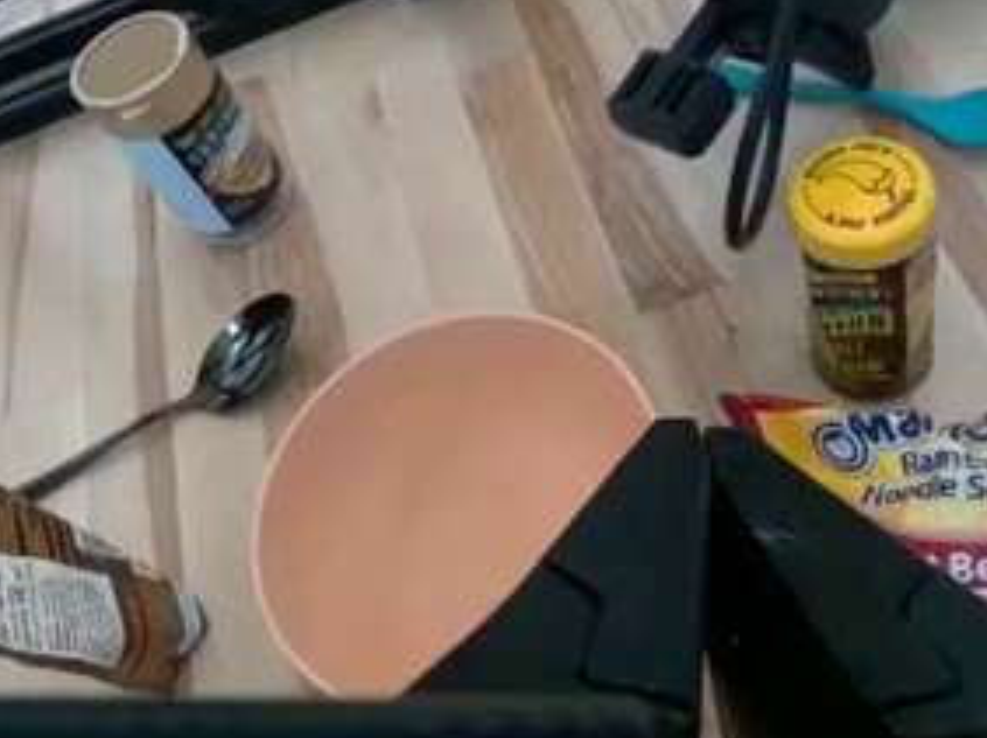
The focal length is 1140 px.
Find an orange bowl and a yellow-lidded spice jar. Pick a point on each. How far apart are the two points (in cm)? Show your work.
Orange bowl: pixel (453, 445), depth ≈ 45.5 cm
Yellow-lidded spice jar: pixel (859, 204), depth ≈ 37.8 cm
Difference across the image ≈ 17.1 cm
Depth difference = 45.5 − 37.8 = 7.7 cm
Total distance = √(difference across the image² + depth difference²) = √(17.1² + 7.7²) = 18.8 cm
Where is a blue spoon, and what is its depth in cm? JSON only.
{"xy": [985, 117], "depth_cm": 51.6}
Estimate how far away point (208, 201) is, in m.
0.55
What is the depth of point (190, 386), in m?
0.54
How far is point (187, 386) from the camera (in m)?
0.54
